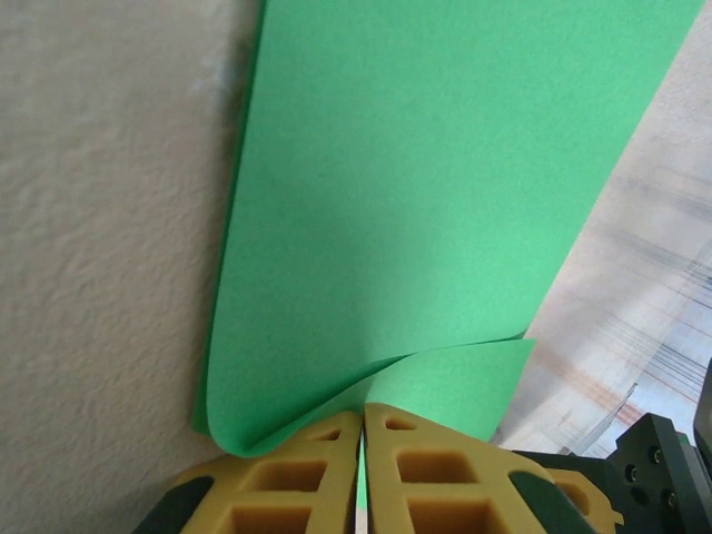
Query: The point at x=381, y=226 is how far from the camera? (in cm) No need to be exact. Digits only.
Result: 7
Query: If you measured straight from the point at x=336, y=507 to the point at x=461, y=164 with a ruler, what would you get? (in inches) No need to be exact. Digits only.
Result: 2
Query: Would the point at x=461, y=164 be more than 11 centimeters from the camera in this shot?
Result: no
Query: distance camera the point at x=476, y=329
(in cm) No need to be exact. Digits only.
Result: 11
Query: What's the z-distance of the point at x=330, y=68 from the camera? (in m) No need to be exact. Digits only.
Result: 0.05
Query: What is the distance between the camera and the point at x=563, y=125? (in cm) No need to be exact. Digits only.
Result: 9
